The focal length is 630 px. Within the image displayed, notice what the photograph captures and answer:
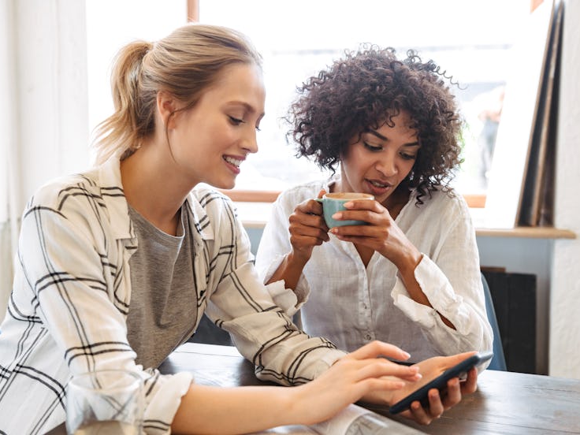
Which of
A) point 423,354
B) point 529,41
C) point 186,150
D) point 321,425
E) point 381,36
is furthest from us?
point 381,36

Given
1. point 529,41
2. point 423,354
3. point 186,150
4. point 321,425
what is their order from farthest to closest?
1. point 529,41
2. point 423,354
3. point 186,150
4. point 321,425

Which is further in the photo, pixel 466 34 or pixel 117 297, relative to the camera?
pixel 466 34

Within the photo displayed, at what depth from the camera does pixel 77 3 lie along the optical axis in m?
2.56

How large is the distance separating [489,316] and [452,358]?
0.76 m

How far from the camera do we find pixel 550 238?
88.5 inches

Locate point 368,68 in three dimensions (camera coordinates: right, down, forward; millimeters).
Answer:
(203, -386, 1628)

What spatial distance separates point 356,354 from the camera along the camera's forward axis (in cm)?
106

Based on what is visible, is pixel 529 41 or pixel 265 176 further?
pixel 265 176

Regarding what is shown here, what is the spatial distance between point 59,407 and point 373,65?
1.08 metres

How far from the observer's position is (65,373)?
1.08m

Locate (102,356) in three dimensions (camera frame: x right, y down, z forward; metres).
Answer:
(-0.29, 0.21, 0.97)

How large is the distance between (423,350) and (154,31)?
2026 millimetres

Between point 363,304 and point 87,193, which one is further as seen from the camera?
point 363,304

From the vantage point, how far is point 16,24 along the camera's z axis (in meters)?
2.65

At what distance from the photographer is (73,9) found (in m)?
2.57

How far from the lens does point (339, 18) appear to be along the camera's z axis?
286 cm

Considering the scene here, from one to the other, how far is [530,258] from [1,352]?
1949mm

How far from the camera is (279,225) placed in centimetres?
169

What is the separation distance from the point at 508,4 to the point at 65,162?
201cm

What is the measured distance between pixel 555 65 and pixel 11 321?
1958mm

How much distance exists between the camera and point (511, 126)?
239 centimetres

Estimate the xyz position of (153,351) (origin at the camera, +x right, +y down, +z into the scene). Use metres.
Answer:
(-0.27, 0.27, 1.27)
